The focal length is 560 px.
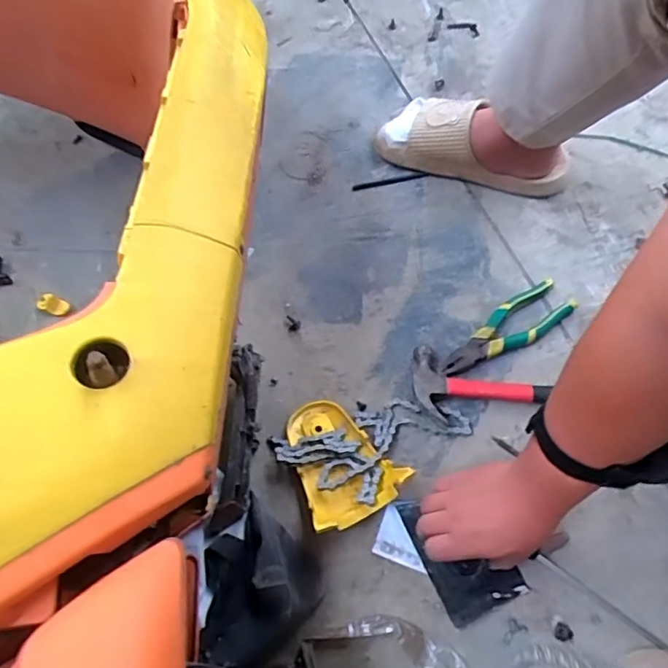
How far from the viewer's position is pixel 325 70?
0.931 metres

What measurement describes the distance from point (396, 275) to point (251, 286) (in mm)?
198

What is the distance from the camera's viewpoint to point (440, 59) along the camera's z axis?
938 mm

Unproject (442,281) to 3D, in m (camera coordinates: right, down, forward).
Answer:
(0.147, -0.071, 0.761)

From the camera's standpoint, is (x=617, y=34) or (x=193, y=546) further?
(x=193, y=546)

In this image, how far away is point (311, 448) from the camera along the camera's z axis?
2.115 ft

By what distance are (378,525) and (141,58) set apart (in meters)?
0.610

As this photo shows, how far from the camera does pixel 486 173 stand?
0.799m

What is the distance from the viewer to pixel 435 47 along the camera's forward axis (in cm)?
94.7

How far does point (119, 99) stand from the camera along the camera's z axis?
73.5 cm

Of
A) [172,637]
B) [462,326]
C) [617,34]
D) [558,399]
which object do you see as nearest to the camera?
[172,637]

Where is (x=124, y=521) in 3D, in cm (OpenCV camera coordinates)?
(-14.9, 13.3, 39.7)

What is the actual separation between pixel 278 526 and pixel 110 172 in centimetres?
58.7

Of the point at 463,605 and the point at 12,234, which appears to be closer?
the point at 463,605

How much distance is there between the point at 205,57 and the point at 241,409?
370 mm

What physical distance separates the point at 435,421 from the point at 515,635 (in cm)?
23.3

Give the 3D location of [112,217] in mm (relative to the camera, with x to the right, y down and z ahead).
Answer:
(-319, -168, 808)

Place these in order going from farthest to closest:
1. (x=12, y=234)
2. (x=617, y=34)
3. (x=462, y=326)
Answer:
(x=12, y=234)
(x=462, y=326)
(x=617, y=34)

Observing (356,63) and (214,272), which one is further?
(356,63)

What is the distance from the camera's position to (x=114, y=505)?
0.393 meters

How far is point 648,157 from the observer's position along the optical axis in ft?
2.707

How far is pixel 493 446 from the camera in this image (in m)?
0.656

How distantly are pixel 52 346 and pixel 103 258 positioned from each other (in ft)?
1.309
